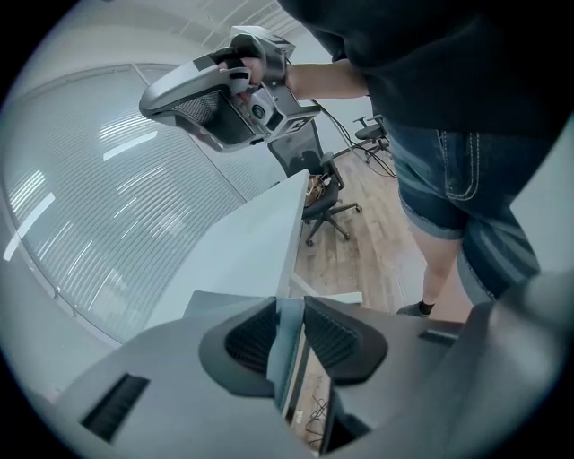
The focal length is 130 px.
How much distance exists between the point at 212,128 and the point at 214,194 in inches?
30.66

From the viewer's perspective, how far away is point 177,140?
60.7 cm

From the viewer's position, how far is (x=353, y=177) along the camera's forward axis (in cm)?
168.5

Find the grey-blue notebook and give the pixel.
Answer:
[288, 354]

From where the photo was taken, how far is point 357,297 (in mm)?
695

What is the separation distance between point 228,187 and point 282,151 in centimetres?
59.8

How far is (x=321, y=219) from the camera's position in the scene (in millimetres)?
1254

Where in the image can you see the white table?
(242, 241)

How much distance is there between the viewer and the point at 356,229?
1.119 m

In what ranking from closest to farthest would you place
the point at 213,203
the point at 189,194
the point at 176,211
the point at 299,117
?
the point at 299,117 → the point at 176,211 → the point at 189,194 → the point at 213,203

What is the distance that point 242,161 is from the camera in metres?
1.078

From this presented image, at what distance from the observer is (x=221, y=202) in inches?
32.55

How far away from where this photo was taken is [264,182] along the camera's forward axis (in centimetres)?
127.7

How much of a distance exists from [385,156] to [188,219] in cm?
246.9

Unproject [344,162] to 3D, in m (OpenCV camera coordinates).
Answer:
(1.008, -1.205, 2.132)

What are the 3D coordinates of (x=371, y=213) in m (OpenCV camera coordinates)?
(0.775, -0.156, 1.123)

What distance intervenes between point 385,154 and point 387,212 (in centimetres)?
134.1

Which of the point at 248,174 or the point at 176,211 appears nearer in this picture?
the point at 176,211

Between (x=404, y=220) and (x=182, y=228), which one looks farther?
(x=404, y=220)
